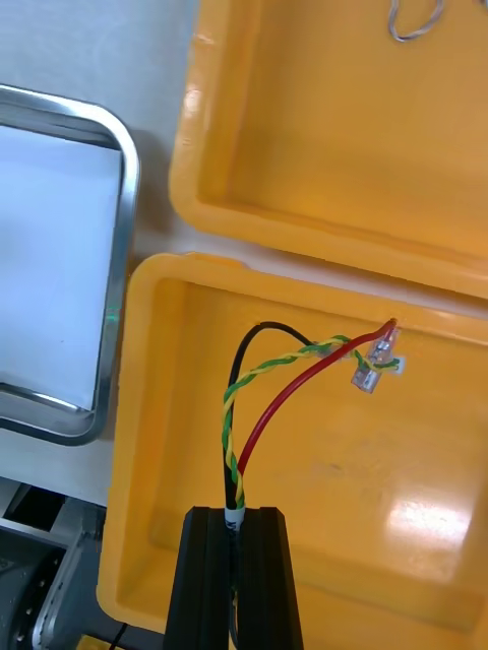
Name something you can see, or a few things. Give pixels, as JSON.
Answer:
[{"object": "cable", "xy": [234, 457]}]

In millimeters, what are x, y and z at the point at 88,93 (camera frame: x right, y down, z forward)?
(-103, -163, 280)

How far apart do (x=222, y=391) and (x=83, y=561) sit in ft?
1.59

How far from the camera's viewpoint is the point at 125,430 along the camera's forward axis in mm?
273

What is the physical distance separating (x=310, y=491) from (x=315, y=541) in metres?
0.05

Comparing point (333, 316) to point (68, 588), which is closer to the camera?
point (333, 316)

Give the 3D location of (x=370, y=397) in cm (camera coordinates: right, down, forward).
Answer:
(10.4, 5.6, 30.9)

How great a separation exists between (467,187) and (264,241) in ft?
0.48

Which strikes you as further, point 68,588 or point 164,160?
point 68,588

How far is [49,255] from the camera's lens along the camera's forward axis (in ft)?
1.03

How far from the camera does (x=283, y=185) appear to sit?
276 millimetres

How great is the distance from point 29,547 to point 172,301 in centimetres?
55.7

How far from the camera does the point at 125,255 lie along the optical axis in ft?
0.90

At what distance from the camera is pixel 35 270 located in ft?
1.05

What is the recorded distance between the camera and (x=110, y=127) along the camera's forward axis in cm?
25.2

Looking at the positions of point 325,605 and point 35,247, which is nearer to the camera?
point 35,247

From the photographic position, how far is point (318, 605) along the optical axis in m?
0.35

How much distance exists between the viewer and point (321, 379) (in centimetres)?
31.1
